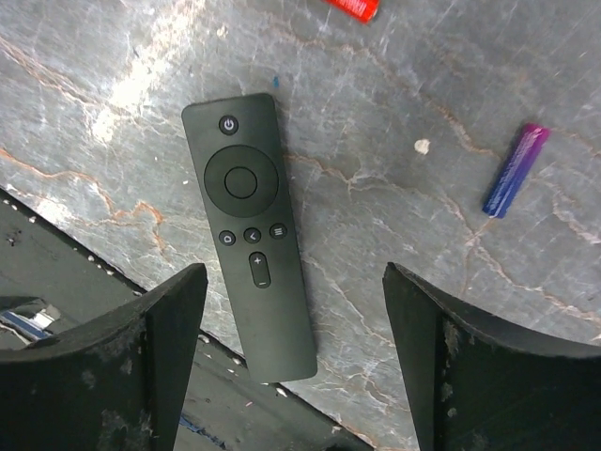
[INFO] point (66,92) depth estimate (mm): 156
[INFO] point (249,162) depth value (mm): 154
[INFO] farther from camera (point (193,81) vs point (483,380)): point (193,81)
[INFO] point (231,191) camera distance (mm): 160
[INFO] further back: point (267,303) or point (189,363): point (267,303)
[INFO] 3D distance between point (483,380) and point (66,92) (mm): 183
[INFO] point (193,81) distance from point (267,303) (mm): 107
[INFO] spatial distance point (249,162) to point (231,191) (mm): 16
